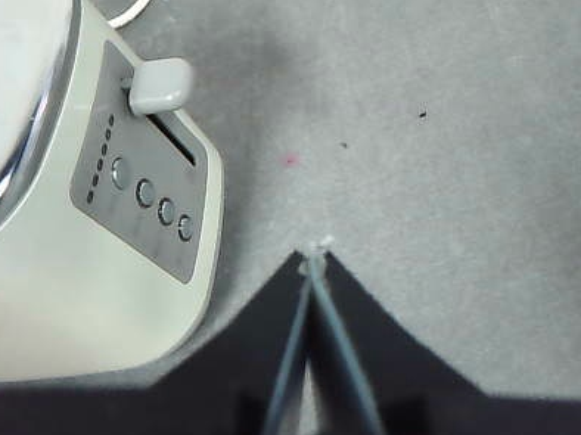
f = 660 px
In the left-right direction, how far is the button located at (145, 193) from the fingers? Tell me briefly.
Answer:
Probably 0.083 m left.
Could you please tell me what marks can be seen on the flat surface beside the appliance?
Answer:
The grey surface has a small pinkish-red spot and a couple of tiny dark specks on it.
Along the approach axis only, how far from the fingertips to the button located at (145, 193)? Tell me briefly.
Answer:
Looks like 0.165 m.
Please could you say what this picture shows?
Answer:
It shows a close view of a cream toaster-like appliance on a grey surface, with a dark gripper in the foreground.
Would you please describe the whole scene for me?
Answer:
A cream-coloured appliance that looks like a toaster sits at the left, with a lever, a slot and a row of round buttons on a grey panel. It rests on a mostly bare grey surface, and part of a white cord shows at the top. Blurry dark gripper fingers reach in from the bottom of the view.
